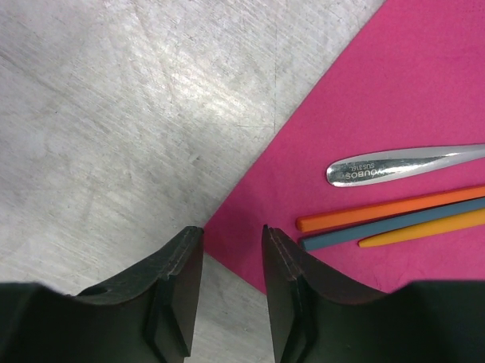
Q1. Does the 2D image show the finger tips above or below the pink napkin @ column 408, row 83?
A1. In the 2D image, the finger tips are below the pink napkin @ column 408, row 83.

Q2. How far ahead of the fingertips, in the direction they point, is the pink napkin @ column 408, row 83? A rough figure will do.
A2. Around 6 cm to go.

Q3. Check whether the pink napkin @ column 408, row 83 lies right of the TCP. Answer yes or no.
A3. Yes

